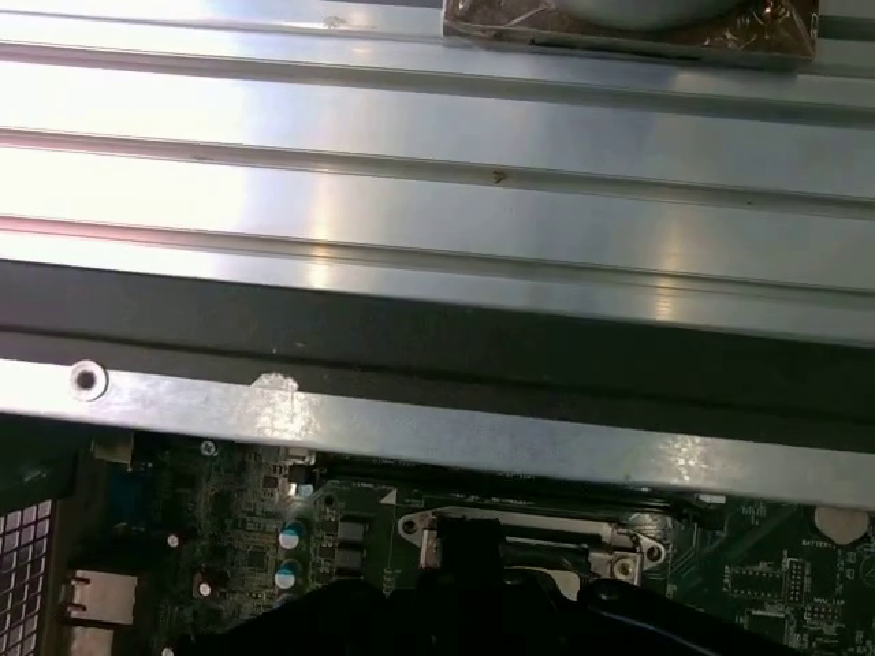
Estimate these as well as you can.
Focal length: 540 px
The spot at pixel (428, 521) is 24 mm above the tabletop.
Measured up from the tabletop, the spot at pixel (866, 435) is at 174 mm.
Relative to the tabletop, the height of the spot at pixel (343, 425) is 172 mm.
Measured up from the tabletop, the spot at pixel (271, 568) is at 20 mm.
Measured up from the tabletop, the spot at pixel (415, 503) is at 22 mm.
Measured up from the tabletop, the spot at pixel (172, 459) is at 17 mm.
